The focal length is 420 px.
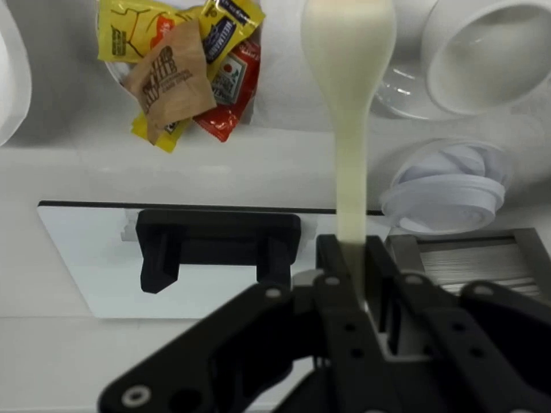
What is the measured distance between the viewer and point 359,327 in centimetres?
9.7

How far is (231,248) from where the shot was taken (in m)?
0.359

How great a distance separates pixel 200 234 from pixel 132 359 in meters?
0.216

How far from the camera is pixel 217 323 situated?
10.5 centimetres

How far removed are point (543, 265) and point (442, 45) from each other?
0.271 m

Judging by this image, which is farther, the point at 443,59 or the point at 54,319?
the point at 54,319

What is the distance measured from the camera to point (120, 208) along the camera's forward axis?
33.7 cm

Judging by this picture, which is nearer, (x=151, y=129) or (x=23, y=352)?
(x=151, y=129)

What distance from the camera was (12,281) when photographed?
16.65 inches

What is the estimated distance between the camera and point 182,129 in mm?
257

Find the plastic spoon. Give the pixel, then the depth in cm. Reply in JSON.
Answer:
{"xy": [350, 115], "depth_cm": 15.6}

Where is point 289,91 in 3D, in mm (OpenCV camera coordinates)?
(9, -70, 257)

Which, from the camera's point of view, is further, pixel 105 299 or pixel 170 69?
pixel 105 299

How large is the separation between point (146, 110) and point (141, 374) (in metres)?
0.166

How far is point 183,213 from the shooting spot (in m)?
0.337

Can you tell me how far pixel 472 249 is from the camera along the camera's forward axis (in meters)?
0.385

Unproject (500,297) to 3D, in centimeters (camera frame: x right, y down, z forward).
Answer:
(6.2, 2.5, 11.6)

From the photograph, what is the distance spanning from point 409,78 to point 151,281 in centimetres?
23.4
